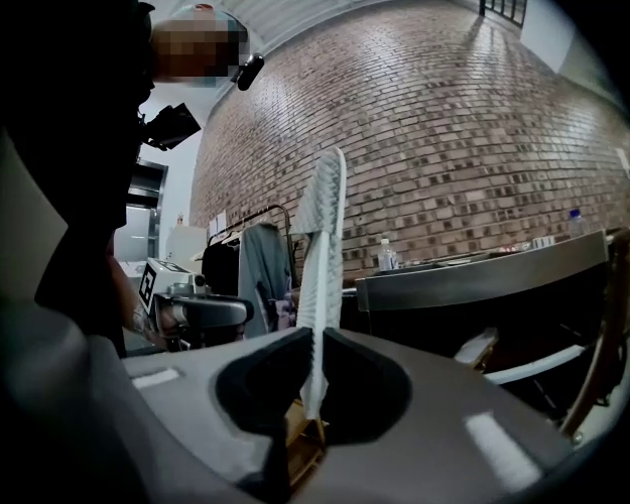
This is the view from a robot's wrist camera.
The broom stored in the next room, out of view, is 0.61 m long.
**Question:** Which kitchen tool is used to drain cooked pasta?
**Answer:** A colander

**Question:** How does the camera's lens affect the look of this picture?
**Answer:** The wide fisheye lens bends straight lines and leaves the corners dark.

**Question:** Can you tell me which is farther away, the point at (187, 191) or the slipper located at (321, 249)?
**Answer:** the point at (187, 191)

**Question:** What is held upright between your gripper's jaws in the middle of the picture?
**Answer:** A white slipper

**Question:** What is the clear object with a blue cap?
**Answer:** A plastic bottle

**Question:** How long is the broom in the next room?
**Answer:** 0.61 m

